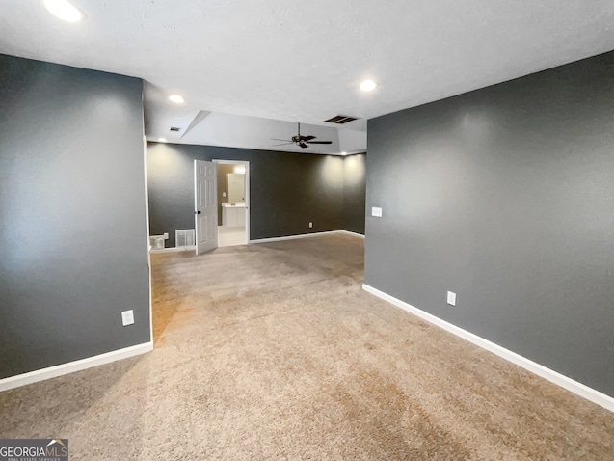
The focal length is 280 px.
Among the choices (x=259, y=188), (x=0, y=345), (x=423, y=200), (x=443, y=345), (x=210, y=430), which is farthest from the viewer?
(x=259, y=188)

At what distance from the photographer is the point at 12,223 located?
79.4 inches

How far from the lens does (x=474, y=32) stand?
64.2 inches

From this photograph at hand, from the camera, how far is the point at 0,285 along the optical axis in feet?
6.62

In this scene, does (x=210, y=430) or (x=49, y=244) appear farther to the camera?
(x=49, y=244)

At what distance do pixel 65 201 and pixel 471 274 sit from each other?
3.57 m

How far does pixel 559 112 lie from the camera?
208 cm

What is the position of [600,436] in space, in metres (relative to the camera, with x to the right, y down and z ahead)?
(1.77, 1.25, 1.70)

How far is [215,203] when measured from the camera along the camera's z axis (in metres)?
6.59

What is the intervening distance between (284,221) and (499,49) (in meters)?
6.30

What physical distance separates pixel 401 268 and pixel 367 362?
1409 millimetres

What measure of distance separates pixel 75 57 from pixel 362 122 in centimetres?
315

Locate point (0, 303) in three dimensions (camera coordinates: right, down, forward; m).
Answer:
(-2.20, 0.52, 2.03)

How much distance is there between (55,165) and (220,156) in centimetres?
474

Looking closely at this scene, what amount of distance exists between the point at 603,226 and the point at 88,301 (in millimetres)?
3887

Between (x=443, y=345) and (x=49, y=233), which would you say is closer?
(x=49, y=233)

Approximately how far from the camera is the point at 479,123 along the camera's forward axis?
2.58 metres

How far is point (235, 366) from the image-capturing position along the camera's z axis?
7.69ft

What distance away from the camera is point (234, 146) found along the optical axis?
6.63m

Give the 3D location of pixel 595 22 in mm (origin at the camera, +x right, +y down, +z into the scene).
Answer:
(1560, -1124, 1518)

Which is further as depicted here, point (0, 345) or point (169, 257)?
point (169, 257)

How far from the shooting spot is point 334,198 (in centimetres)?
862

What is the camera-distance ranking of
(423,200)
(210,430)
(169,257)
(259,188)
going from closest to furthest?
(210,430) < (423,200) < (169,257) < (259,188)
